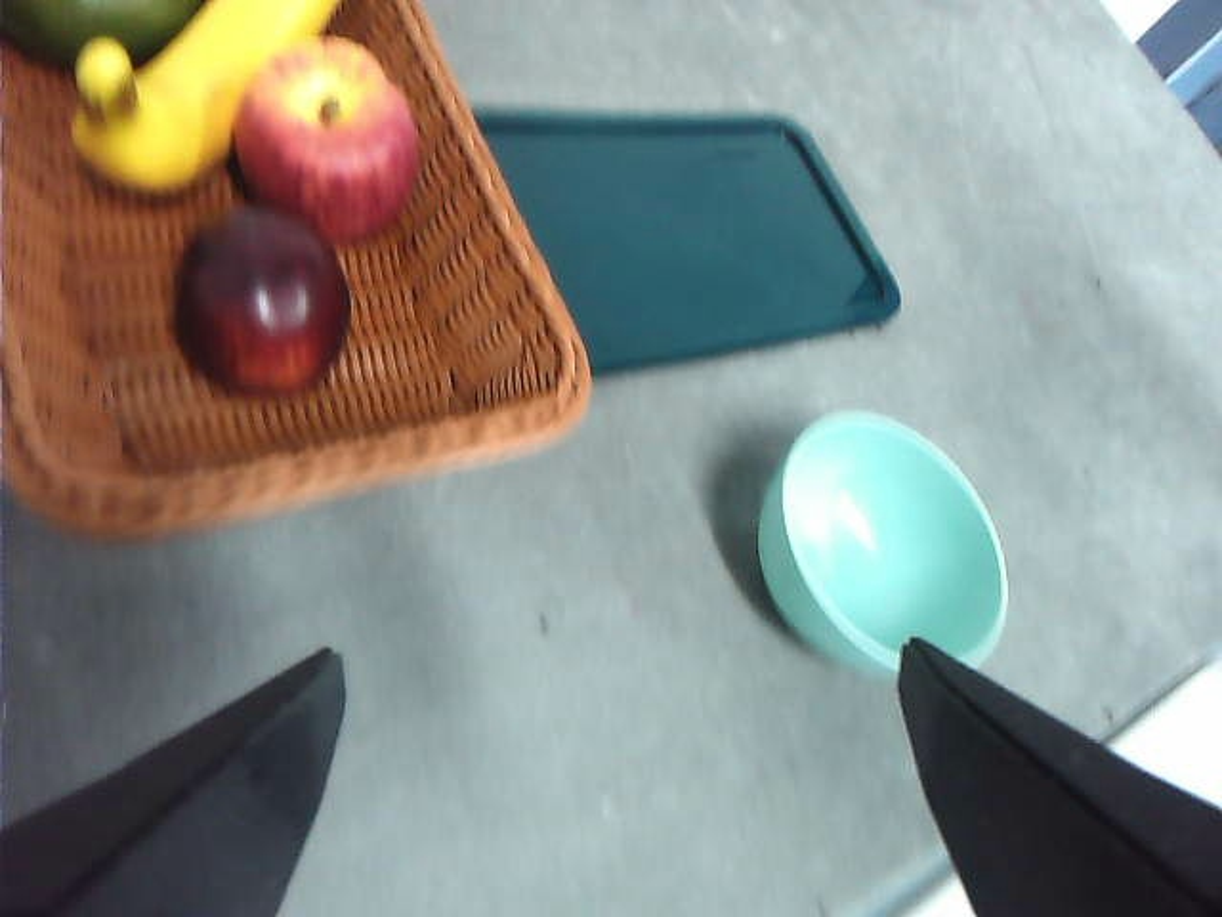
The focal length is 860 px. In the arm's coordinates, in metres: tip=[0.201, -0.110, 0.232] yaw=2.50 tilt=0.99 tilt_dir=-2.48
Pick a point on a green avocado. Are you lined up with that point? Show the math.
Green avocado: pixel (48, 29)
Going straight down, the gripper lands at: (390, 880)
Offset right in the picture ≈ -0.182 m
Offset up in the picture ≈ 0.280 m
Picture right, in the arm's axes = (cos(yaw), sin(yaw)) = (cos(2.50), sin(2.50)) = (-0.801, 0.598)
Picture up, in the arm's axes = (-sin(yaw), cos(yaw)) = (-0.598, -0.801)
Move = offset right × picture right + offset up × picture up = -0.182 × (-0.801, 0.598) + 0.280 × (-0.598, -0.801) = (-0.022, -0.333) m
New position = tip + move = (0.201, -0.110) + (-0.022, -0.333) = (0.179, -0.443) m
Distance to move = √((-0.022)² + (-0.333)²) = 0.334 m
Lined up (within 0.02 m)? 0.334 ≥ 0.02, so no
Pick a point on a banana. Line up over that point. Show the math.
Banana: pixel (149, 125)
Going straight down, the gripper lands at: (390, 880)
Offset right in the picture ≈ -0.127 m
Offset up in the picture ≈ 0.218 m
Picture right, in the arm's axes = (cos(yaw), sin(yaw)) = (cos(2.50), sin(2.50)) = (-0.801, 0.598)
Picture up, in the arm's axes = (-sin(yaw), cos(yaw)) = (-0.598, -0.801)
Move = offset right × picture right + offset up × picture up = -0.127 × (-0.801, 0.598) + 0.218 × (-0.598, -0.801) = (-0.029, -0.251) m
New position = tip + move = (0.201, -0.110) + (-0.029, -0.251) = (0.172, -0.361) m
Distance to move = √((-0.029)² + (-0.251)²) = 0.253 m
Lined up before the move (within 0.02 m)? 0.253 ≥ 0.02, so no
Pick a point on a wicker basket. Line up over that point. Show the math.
Wicker basket: pixel (464, 367)
Going straight down, the gripper lands at: (390, 880)
Offset right in the picture ≈ -0.002 m
Offset up in the picture ≈ 0.196 m
Picture right, in the arm's axes = (cos(yaw), sin(yaw)) = (cos(2.50), sin(2.50)) = (-0.801, 0.598)
Picture up, in the arm's axes = (-sin(yaw), cos(yaw)) = (-0.598, -0.801)
Move = offset right × picture right + offset up × picture up = -0.002 × (-0.801, 0.598) + 0.196 × (-0.598, -0.801) = (-0.116, -0.158) m
New position = tip + move = (0.201, -0.110) + (-0.116, -0.158) = (0.085, -0.268) m
Distance to move = √((-0.116)² + (-0.158)²) = 0.196 m
Lined up before the move (within 0.02 m)? 0.196 ≥ 0.02, so no
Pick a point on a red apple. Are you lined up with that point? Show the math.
Red apple: pixel (325, 128)
Going straight down, the gripper lands at: (390, 880)
Offset right in the picture ≈ -0.073 m
Offset up in the picture ≈ 0.241 m
Picture right, in the arm's axes = (cos(yaw), sin(yaw)) = (cos(2.50), sin(2.50)) = (-0.801, 0.598)
Picture up, in the arm's axes = (-sin(yaw), cos(yaw)) = (-0.598, -0.801)
Move = offset right × picture right + offset up × picture up = -0.073 × (-0.801, 0.598) + 0.241 × (-0.598, -0.801) = (-0.086, -0.237) m
New position = tip + move = (0.201, -0.110) + (-0.086, -0.237) = (0.115, -0.347) m
Distance to move = √((-0.086)² + (-0.237)²) = 0.252 m
Lined up (within 0.02 m)? 0.252 ≥ 0.02, so no
